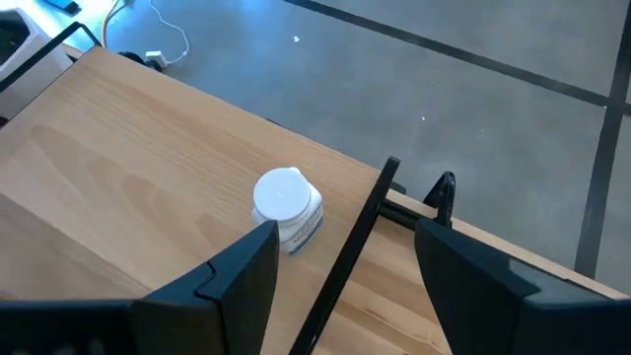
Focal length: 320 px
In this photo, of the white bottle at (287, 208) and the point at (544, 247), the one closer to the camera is the white bottle at (287, 208).
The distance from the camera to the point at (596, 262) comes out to 1.250 metres.
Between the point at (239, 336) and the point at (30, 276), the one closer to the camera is the point at (239, 336).
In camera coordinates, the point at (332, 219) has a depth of 0.297 metres.
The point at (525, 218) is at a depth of 1.330 metres.
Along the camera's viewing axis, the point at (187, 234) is 0.294 metres out.
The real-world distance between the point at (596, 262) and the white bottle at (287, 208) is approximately 1.547 metres.
